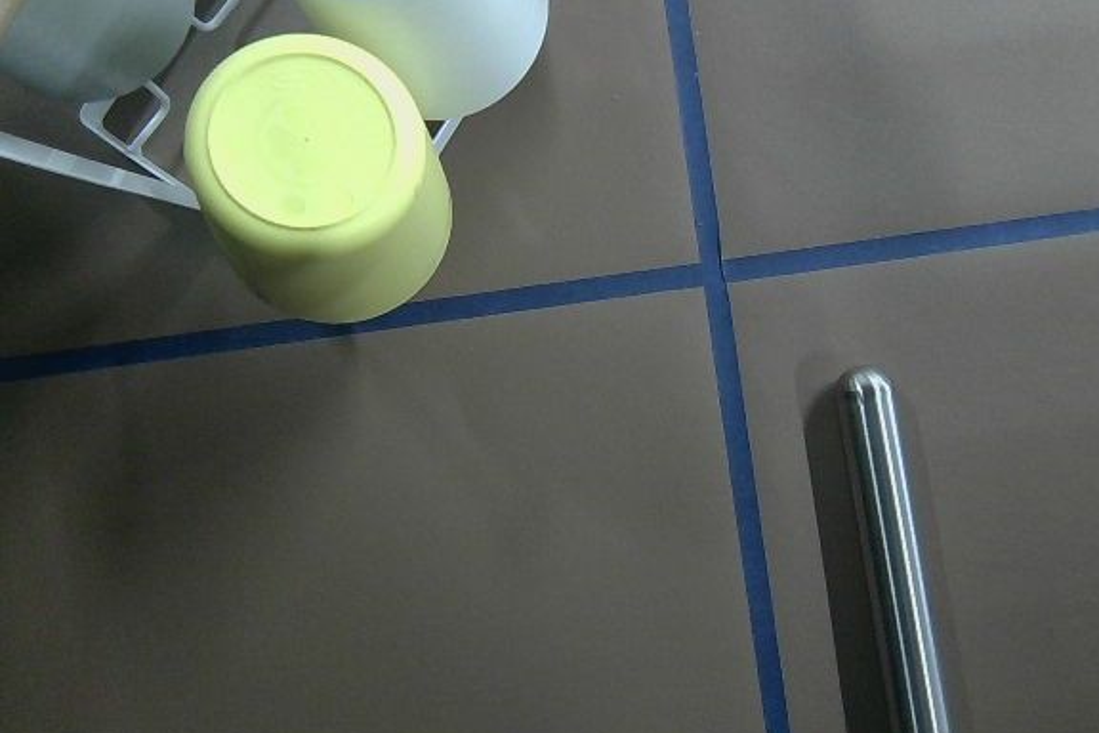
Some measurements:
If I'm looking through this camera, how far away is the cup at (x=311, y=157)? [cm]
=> Maybe 21.6 centimeters.
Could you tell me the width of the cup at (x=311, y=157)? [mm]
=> It's about 57 millimeters across.
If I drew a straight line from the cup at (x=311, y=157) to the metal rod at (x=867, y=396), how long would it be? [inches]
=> Close to 9.1 inches.
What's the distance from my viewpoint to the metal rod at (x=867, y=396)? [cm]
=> Estimated at 35.1 centimeters.
